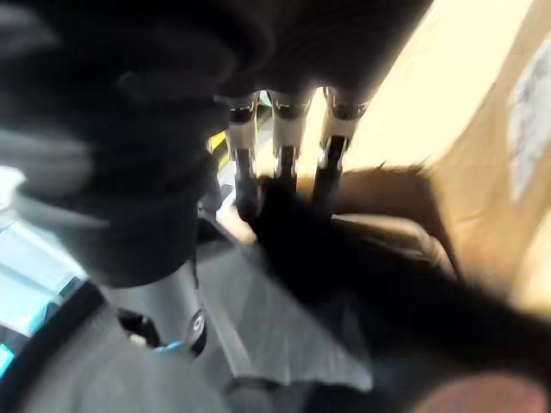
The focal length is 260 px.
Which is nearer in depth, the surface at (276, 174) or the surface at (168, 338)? surface at (168, 338)
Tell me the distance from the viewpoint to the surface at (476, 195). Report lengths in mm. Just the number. 143
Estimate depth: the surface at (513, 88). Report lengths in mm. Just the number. 134
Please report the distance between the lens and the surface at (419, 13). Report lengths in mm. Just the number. 70
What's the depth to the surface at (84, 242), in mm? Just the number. 66
